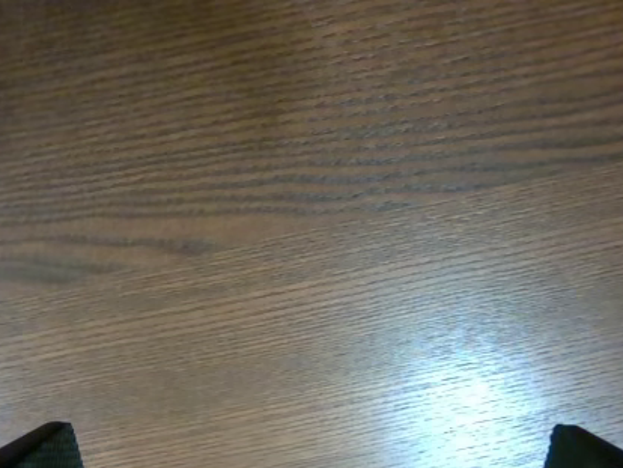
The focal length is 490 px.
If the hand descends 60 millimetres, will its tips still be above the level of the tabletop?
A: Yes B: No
A: Yes
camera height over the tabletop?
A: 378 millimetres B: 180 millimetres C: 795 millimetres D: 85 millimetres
B: 180 millimetres
